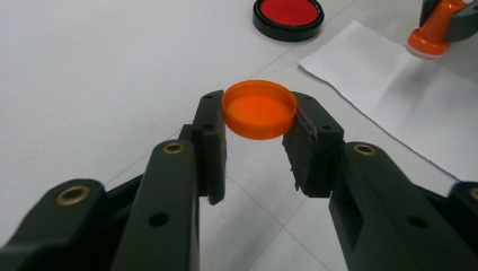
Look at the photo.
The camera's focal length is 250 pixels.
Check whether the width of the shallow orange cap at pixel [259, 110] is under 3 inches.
yes
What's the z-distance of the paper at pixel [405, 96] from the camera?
About 19.7 centimeters from the camera.
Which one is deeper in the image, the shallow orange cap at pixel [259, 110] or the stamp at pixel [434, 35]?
The stamp is the farther one.
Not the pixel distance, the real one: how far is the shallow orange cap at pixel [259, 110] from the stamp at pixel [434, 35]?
About 14.7 centimeters.
